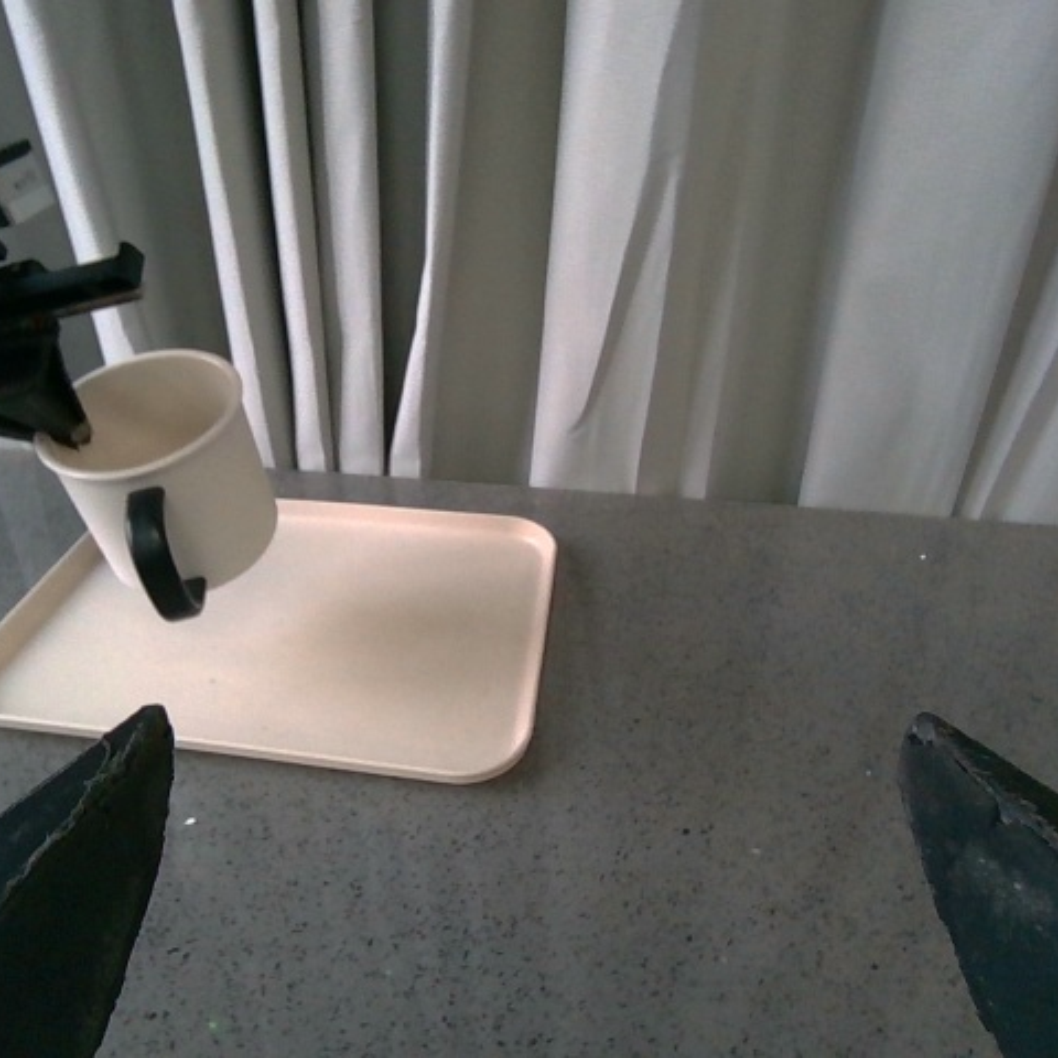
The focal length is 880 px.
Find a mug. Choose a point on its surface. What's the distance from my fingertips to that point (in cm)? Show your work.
Where the fingertips would meet: at (534, 736), depth ~ 10.0 cm
Mug: at (168, 490), depth ~ 37.7 cm
Forward = object depth - fingertip depth = 37.7 - 10.0 = 27.7 cm
Right of the fingertips ~ -13.5 cm
Down from the fingertips ~ -4.3 cm
Distance = sqrt(forward**2 + right**2 + down**2) = sqrt(27.7**2 + (-13.5)**2 + (-4.3)**2) = 31.1 cm
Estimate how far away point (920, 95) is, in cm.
45.6
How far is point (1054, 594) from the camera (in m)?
0.532
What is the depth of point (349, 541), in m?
0.595
